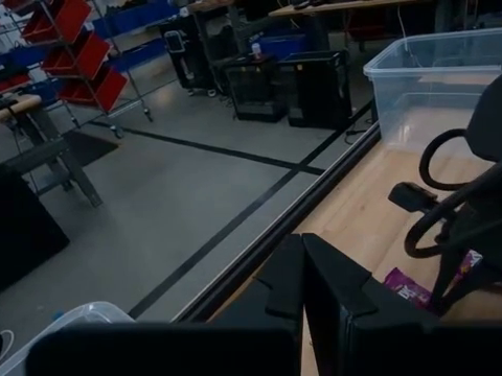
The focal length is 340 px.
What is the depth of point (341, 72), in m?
2.417
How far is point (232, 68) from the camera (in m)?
2.923
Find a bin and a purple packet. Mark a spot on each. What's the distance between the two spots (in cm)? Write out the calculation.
Bin: pixel (430, 73), depth ≈ 46.4 cm
Purple packet: pixel (401, 283), depth ≈ 36.8 cm
Gap in the image plane ≈ 27.5 cm
Depth gap = 46.4 - 36.8 = 9.6 cm
Total distance = √(gap in the image plane² + depth gap²) = √(27.5² + 9.6²) = 29.1 cm
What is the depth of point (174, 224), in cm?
207.8
